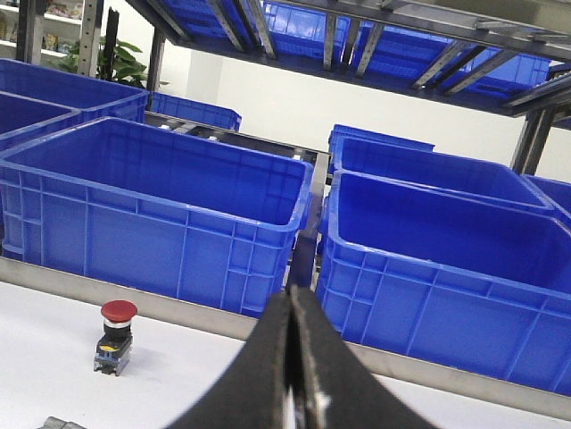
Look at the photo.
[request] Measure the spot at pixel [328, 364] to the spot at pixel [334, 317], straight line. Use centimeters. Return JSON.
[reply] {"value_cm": 55.1}
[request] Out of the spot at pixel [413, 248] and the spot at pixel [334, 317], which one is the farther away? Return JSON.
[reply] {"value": "spot at pixel [413, 248]"}
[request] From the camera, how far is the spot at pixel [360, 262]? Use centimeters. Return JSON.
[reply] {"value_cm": 57.0}
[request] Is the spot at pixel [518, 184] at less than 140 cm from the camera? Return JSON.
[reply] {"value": true}
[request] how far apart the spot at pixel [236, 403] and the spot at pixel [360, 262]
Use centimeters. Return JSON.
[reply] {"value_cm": 51.6}
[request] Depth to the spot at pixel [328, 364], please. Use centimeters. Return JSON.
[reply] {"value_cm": 7.8}
